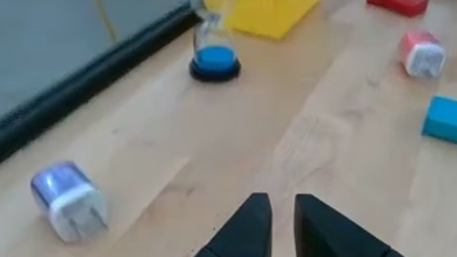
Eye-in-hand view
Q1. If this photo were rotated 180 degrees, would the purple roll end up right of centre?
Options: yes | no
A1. yes

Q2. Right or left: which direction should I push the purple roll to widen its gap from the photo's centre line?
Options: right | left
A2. left

